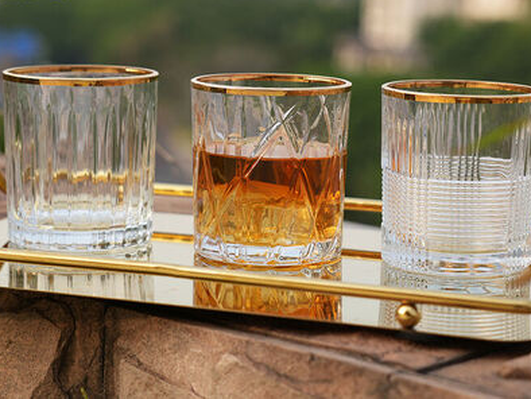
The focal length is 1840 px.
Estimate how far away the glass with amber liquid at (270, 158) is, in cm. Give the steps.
Endpoints: (271, 72), (270, 267)
Physical span ≈ 9.5 cm
Span in pixels = √((271 - 270)² + (267 - 72)²) = 195 px
Depth = focal length · physical span / span in pixels = 1840 · 9.5 / 195 = 89.6 cm
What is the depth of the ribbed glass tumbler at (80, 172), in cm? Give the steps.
Endpoints: (80, 64), (80, 252)
Physical span ≈ 9.5 cm
Span in pixels = 252 - 64 = 188 px
Depth = focal length · physical span / span in pixels = 1840 · 9.5 / 188 = 93.0 cm
